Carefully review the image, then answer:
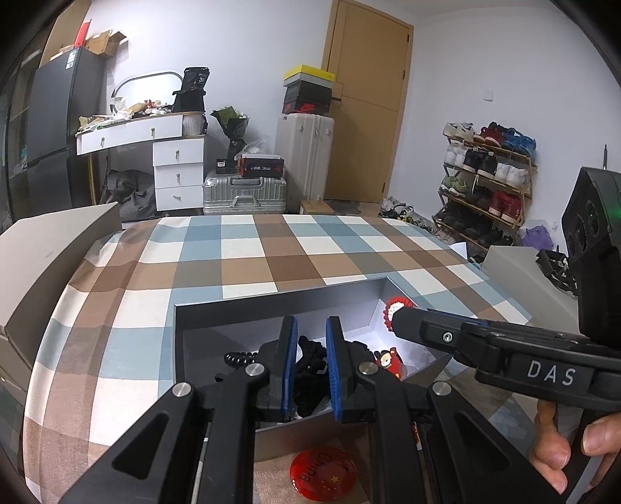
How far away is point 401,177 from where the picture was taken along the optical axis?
2.131 m

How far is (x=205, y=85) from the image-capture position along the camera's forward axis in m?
1.282

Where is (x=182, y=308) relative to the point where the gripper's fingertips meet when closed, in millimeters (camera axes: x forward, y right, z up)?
(13, -87, 5)

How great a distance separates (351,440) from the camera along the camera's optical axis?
0.136m

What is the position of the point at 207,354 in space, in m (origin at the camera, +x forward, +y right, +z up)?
(0.170, -0.084, -0.072)

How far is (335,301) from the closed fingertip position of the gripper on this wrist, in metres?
0.073

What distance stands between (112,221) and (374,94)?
227.7 centimetres

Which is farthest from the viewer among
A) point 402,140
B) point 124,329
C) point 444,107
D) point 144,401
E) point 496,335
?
point 402,140

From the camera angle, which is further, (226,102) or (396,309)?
(226,102)

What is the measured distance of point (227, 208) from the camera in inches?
48.45

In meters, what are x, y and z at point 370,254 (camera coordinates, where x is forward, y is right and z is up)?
(0.397, 0.101, 0.018)

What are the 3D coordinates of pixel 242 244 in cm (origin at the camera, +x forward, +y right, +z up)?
(36.4, -10.7, 3.2)

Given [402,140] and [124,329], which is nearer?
[124,329]

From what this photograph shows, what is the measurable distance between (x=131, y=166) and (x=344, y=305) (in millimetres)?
2041

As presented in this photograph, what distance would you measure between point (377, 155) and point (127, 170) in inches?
87.09

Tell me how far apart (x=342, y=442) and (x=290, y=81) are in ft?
6.151

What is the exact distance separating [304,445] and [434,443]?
0.100m

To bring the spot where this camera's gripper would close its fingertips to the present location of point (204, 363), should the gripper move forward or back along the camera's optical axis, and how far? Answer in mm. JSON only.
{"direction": "forward", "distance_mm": 40}

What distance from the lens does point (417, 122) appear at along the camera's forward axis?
1.781m

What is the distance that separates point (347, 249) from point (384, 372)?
0.332m

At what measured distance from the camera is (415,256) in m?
0.422

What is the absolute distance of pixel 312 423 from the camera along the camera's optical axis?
98mm

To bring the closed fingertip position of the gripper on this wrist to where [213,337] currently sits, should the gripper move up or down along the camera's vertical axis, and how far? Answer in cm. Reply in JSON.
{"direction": "down", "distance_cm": 2.0}

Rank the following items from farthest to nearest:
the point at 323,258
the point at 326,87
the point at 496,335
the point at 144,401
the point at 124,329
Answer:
the point at 326,87
the point at 323,258
the point at 124,329
the point at 144,401
the point at 496,335

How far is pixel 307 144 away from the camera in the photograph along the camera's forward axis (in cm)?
138.3

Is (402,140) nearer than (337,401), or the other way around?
(337,401)

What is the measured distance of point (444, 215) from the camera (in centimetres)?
151.5
